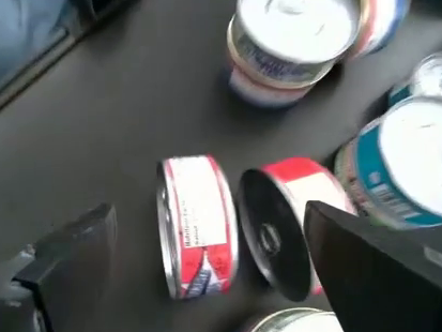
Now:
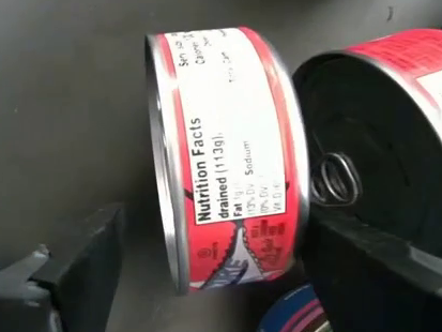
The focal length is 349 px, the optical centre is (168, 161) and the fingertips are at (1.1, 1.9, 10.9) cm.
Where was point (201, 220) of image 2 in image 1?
[187, 246]
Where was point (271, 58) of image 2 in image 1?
[218, 170]
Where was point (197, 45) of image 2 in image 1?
[184, 164]
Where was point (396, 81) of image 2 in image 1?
[276, 185]
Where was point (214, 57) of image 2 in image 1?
[192, 170]
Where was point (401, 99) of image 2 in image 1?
[279, 192]
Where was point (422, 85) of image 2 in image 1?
[288, 187]
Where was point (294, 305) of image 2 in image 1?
[251, 322]
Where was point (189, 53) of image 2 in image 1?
[180, 168]
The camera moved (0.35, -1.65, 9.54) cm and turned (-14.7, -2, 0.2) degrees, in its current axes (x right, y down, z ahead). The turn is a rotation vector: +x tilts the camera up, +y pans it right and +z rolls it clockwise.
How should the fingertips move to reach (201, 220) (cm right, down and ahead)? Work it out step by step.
In image 1: (187, 246)
Lens distortion: small
Without the rotation = (187, 246) rotated by (14.7, 2, -0.2) degrees = (199, 155)
Parallax in y = 155 - 220 = -65 px
Pixels from centre = 155 - 161 = -6 px
Depth = (focal length * move down - pixels from centre * move ahead) / parallax = (349 * (-1.65) - (-6) * 9.54) / (-65) = (-575.85 - (-57.24)) / (-65) = -518.61 / (-65) = 8.0 cm
Right of the camera = (x - centre x) * depth / focal length = (201 - 168) * 8.0 / 349 = 0.8 cm
Down from the camera = (y - centre y) * depth / focal length = (220 - 161) * 8.0 / 349 = 1.4 cm
Offset = (right, down, depth) - fingertips = (0.8, 1.4, 8.0) - (1.1, 1.9, 10.9) = (-0.3, -0.5, -2.9) cm
Between the fingers? maybe
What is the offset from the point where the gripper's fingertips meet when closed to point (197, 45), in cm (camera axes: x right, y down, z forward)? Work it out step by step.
In image 1: (184, 164)
Lens distortion: small
Without the rotation = (184, 164) rotated by (14.7, 2, -0.2) degrees = (197, 72)
Parallax in y = 72 - 45 = 27 px
Pixels from centre = 72 - 161 = -89 px
Depth = (focal length * move down - pixels from centre * move ahead) / parallax = (349 * (-1.65) - (-89) * 9.54) / 27 = (-575.85 - (-849.06)) / 27 = 273.21 / 27 = 10.1 cm
Right of the camera = (x - centre x) * depth / focal length = (197 - 168) * 10.1 / 349 = 0.8 cm
Down from the camera = (y - centre y) * depth / focal length = (45 - 161) * 10.1 / 349 = -3.4 cm
Offset = (right, down, depth) - fingertips = (0.8, -3.4, 10.1) - (1.1, 1.9, 10.9) = (-0.3, -5.3, -0.8) cm
Between the fingers? no
